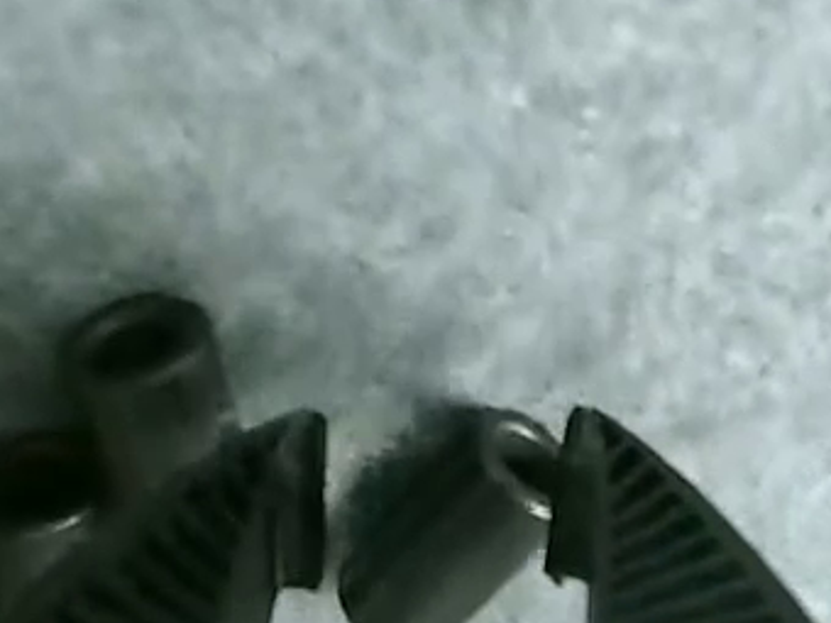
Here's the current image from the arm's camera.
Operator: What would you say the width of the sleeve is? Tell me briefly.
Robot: 2.4 centimeters
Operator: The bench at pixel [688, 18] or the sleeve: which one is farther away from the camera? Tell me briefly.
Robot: The sleeve is further.
